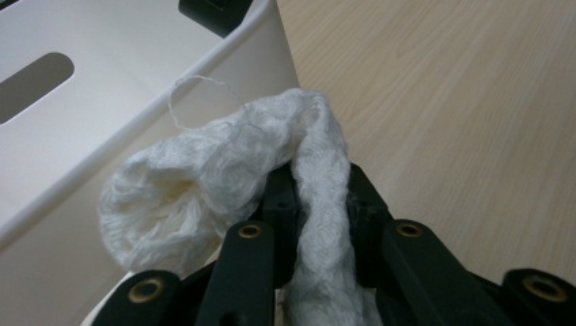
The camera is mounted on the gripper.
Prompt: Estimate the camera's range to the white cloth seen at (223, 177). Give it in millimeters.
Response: Roughly 84 millimeters.

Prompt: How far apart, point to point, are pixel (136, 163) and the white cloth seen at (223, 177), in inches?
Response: It comes to 1.0 inches.

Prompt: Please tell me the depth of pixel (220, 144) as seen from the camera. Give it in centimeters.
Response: Depth: 8.4 centimeters.

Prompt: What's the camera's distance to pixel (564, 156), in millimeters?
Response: Roughly 186 millimeters from the viewpoint.

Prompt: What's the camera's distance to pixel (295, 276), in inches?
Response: Depth: 3.0 inches.

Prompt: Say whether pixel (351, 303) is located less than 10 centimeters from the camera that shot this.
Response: Yes

